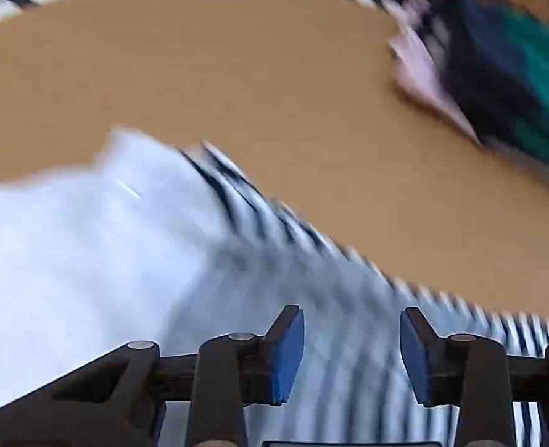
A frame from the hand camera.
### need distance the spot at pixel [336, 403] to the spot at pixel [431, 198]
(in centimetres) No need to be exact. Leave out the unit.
17

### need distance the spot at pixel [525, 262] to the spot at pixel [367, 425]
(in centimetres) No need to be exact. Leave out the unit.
18

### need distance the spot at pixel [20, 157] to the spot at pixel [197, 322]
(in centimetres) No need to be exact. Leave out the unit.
14

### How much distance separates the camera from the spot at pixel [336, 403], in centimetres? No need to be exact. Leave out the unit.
19

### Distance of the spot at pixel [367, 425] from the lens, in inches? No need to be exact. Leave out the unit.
7

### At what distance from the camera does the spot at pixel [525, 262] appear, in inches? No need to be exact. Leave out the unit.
11

